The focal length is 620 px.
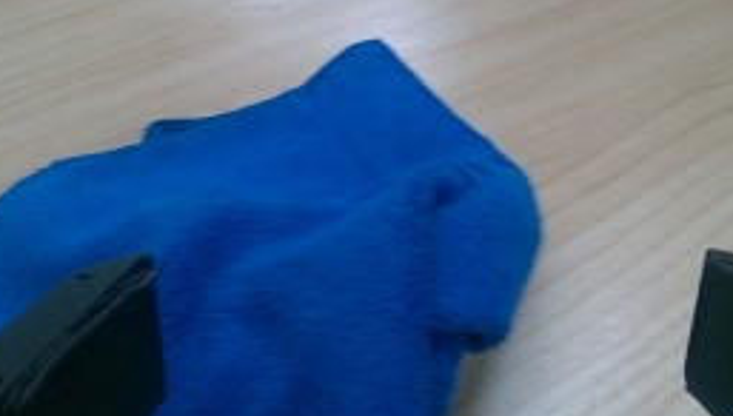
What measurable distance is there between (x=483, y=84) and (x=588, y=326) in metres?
0.112

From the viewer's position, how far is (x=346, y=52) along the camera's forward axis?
0.240 m

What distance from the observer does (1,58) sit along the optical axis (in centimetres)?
26.5

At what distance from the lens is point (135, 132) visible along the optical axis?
9.12 inches

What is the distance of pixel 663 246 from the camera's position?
193 mm

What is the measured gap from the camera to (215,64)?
25.9 cm

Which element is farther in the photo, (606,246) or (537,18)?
(537,18)

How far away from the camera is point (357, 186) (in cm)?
19.9

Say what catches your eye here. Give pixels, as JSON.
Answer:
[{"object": "cloth", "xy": [298, 331]}]

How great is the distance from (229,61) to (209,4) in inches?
1.90

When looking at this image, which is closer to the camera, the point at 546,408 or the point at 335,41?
the point at 546,408

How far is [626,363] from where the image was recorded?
166 mm

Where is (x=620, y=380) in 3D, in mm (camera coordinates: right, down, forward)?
(67, 46, 162)

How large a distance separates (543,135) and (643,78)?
56 mm

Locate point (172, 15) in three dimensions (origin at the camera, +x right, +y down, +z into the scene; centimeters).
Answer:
(-8.9, -8.8, 28.5)

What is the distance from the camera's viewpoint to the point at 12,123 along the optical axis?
23.6 centimetres
